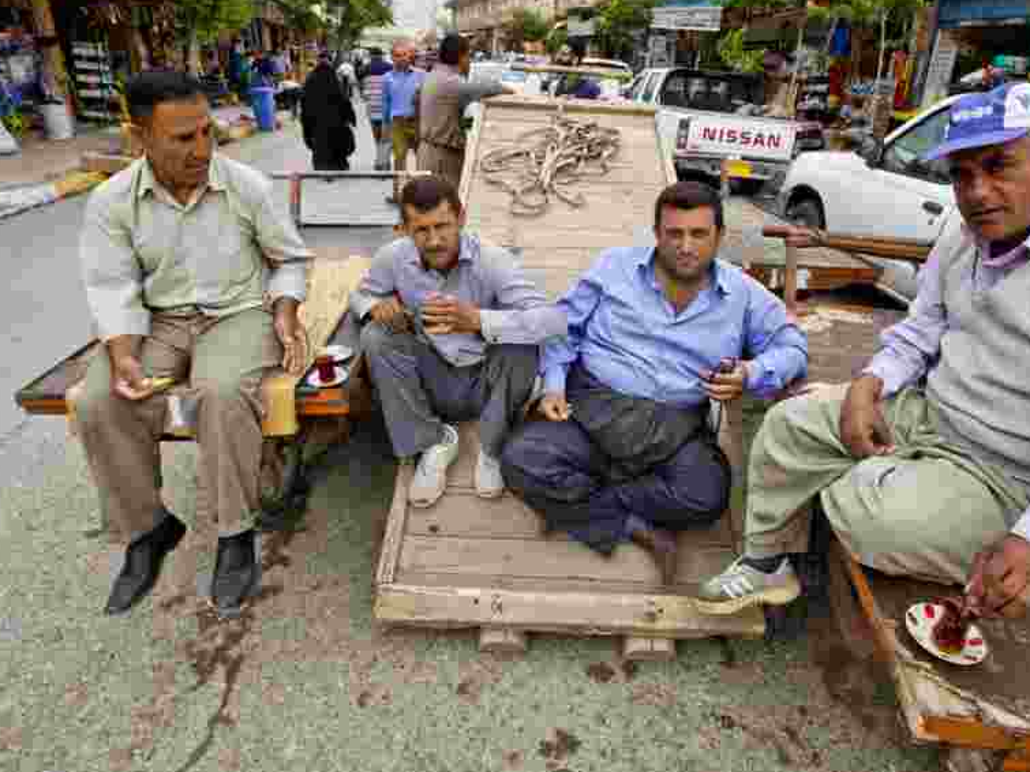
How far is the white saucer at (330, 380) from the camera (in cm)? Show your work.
Endpoints: (304, 381), (348, 374)
Actual size ≈ 16.9 cm
Size in the image = √((348 - 304)² + (381 - 374)²) = 45 px
Focal length ≈ 660 px
Distance from the camera = focal length × actual size / size in the image = 660 × 16.9 / 45 = 247.9 cm
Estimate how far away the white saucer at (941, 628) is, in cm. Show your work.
Endpoints: (906, 632), (982, 632)
Actual size ≈ 18.0 cm
Size in the image = 982 - 906 = 76 px
Distance from the camera = focal length × actual size / size in the image = 660 × 18.0 / 76 = 156.3 cm
